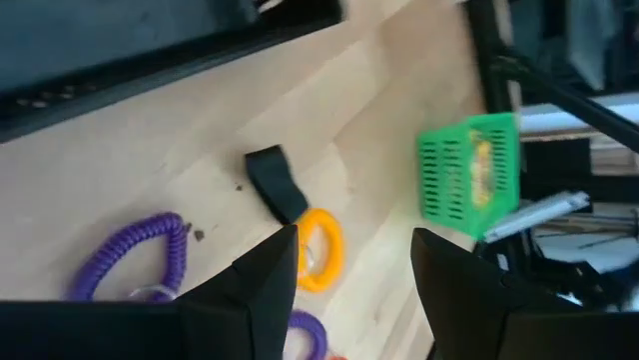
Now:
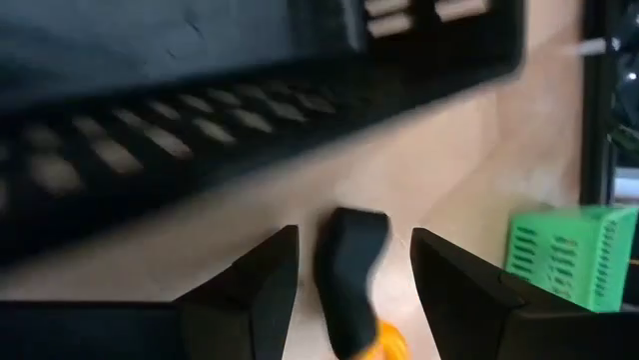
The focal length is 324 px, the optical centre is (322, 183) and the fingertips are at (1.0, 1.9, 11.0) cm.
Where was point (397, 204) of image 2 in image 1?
[302, 136]
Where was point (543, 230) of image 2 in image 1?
[438, 141]
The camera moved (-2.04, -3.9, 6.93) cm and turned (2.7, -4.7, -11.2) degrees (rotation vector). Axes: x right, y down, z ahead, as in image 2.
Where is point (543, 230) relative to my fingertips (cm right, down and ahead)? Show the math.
Same point in image 1: (438, 141)
Lens distortion: small
With the camera's turn undone = (438, 141) rotated by (-2.7, 4.7, 11.2) degrees = (473, 182)
Disparity in x = 473 - 543 = -70 px
Pixels from centre = 473 - 322 = 151 px
Depth = (focal length * move right - pixels from centre * move ahead) / disparity = (324 * (-2.04) - 151 * 6.93) / (-70) = (-660.96 - 1046.43) / (-70) = -1707.39 / (-70) = 24.4 cm
Right of the camera ≈ 16.9 cm
Down from the camera ≈ 3.6 cm
Offset = (right, down, depth) - fingertips = (16.9, 3.6, 24.4) - (1.0, 1.9, 11.0) = (15.9, 1.7, 13.4) cm
Between the fingers? no
